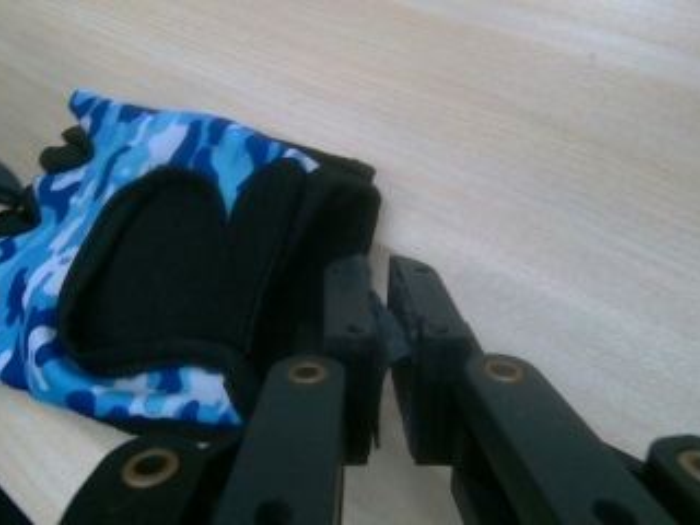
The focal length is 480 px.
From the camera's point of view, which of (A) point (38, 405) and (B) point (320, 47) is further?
(B) point (320, 47)

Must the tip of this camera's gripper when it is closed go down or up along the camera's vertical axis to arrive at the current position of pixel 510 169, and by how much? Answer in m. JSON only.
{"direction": "up", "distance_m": 0.032}

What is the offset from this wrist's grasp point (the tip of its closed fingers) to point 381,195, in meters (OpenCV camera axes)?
(0.005, -0.026, 0.025)

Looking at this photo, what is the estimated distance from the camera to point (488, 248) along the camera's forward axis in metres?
0.127

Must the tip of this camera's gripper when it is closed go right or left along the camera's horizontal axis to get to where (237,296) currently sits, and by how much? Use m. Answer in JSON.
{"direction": "left", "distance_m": 0.029}

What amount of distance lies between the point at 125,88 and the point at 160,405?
12.8 cm

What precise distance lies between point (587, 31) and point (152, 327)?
146 mm

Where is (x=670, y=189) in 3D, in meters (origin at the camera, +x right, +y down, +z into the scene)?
(0.081, -0.019, 0.123)

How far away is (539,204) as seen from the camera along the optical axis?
0.128 meters

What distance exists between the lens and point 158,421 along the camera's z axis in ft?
0.318

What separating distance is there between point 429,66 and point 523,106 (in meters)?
0.032

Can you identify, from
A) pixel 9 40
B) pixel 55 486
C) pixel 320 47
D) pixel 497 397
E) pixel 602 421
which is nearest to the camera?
pixel 497 397

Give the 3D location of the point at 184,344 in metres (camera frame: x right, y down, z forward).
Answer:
(-0.036, 0.018, 0.101)

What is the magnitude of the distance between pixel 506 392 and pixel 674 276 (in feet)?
0.255

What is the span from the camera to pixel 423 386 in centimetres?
7.5

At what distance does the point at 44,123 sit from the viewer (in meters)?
0.175

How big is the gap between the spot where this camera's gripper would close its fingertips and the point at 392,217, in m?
0.030

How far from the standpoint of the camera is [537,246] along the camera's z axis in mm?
125

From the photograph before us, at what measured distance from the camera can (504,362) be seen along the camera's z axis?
72mm

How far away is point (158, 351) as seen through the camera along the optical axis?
0.102 m

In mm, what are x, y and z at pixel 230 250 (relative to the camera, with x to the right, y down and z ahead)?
(-28, -3, 112)

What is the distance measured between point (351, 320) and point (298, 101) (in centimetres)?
9.9

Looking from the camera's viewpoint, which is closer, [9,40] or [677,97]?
[677,97]

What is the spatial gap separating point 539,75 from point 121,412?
142 millimetres

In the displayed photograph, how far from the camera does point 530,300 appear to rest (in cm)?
12.1

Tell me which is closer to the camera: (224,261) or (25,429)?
(224,261)

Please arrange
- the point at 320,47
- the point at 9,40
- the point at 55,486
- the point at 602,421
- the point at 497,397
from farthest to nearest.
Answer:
the point at 9,40 → the point at 320,47 → the point at 55,486 → the point at 602,421 → the point at 497,397
